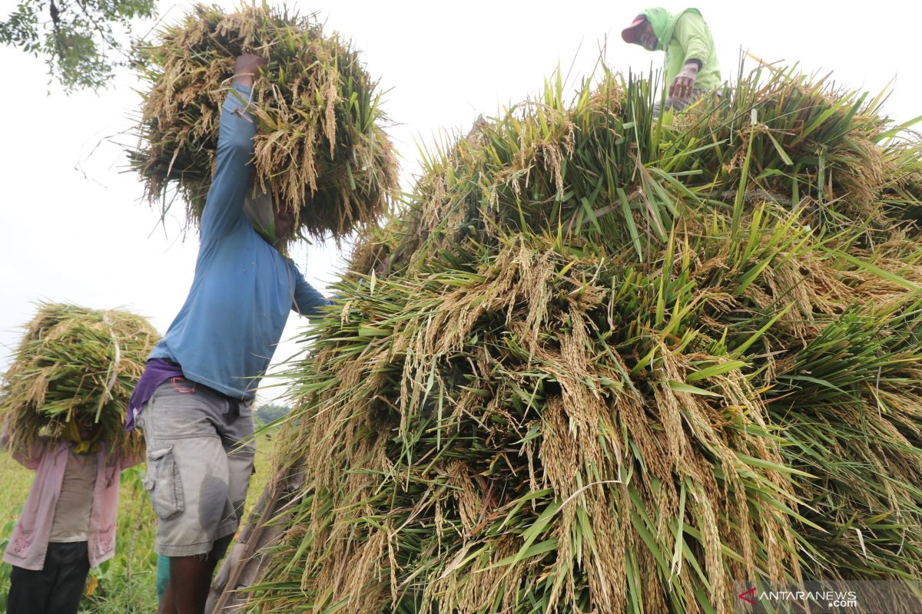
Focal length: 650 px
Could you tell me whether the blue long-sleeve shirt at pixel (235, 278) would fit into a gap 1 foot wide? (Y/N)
N
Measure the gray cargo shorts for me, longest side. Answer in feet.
Around 1.7 feet, longest side.
